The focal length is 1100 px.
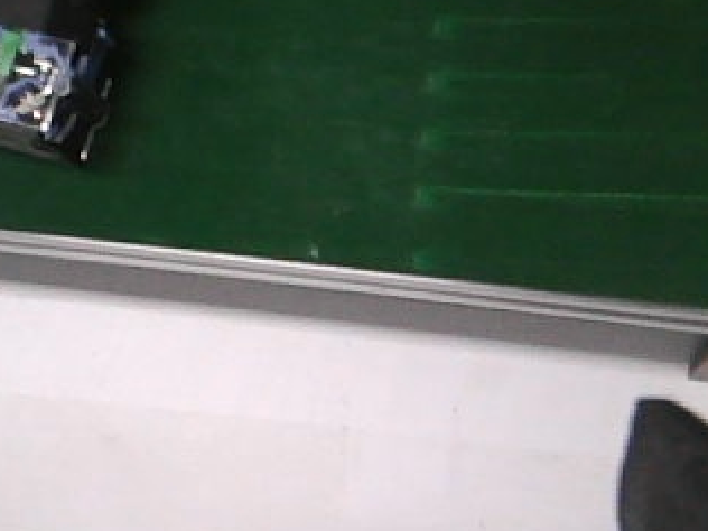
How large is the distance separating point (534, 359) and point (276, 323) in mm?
77

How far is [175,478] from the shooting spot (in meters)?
0.330

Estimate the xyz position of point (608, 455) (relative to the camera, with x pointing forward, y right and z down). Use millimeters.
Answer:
(323, 71, 53)

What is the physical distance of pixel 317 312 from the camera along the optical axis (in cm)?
33.8

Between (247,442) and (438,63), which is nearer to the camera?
(438,63)

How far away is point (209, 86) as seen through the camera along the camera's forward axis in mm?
283

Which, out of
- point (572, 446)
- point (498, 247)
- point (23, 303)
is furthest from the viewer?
point (23, 303)

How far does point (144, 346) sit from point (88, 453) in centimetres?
3.6

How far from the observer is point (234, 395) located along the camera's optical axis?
1.097ft

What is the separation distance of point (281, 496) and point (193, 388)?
4.1 cm

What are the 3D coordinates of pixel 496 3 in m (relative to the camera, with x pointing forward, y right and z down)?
(0.281, 0.036, -0.067)

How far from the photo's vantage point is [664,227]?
264mm

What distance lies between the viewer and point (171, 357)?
1.111 feet

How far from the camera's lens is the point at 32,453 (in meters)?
0.335

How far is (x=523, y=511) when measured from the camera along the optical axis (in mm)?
320

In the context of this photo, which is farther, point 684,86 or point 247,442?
point 247,442

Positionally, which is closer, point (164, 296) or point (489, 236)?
point (489, 236)

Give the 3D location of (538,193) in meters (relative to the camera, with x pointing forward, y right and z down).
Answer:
(0.269, 0.044, -0.017)

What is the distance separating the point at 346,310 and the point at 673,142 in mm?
112

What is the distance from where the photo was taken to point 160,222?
0.904 ft

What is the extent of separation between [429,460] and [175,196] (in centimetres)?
11.0

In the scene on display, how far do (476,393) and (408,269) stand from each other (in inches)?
2.94

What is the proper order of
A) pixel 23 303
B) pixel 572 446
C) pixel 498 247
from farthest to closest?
1. pixel 23 303
2. pixel 572 446
3. pixel 498 247
